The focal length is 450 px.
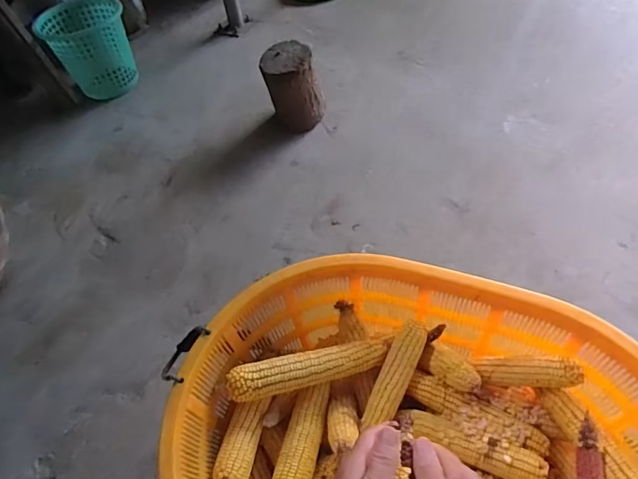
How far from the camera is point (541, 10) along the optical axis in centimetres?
170.8

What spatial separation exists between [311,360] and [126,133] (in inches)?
43.48

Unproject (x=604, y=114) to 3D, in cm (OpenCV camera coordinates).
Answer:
(83.9, -36.6, 133.0)

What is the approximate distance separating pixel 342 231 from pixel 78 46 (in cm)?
116.5

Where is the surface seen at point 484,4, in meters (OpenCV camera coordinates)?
(0.642, -0.912, 1.762)

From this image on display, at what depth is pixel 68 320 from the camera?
1.08 metres

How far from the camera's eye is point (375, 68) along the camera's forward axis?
1585 mm

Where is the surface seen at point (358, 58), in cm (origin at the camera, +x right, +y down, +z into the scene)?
(13.9, -64.3, 161.4)

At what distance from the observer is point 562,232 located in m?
1.08

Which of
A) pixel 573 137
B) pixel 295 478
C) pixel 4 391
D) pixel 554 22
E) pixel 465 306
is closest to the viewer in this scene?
pixel 295 478

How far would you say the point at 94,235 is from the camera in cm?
122.4

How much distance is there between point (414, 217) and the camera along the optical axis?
1.14 meters

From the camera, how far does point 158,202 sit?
4.145ft

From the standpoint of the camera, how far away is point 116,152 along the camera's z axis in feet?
4.53

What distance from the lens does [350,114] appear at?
144.7 centimetres

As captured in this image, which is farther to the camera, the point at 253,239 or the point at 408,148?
the point at 408,148

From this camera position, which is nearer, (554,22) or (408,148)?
(408,148)

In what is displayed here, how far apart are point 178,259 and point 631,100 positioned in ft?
4.53

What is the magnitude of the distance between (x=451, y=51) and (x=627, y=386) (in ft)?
4.43

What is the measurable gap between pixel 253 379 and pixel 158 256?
63.7cm

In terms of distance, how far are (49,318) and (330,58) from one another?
3.951ft

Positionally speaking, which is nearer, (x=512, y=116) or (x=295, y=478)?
(x=295, y=478)

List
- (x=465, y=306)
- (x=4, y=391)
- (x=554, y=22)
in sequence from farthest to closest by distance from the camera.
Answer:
(x=554, y=22) → (x=4, y=391) → (x=465, y=306)
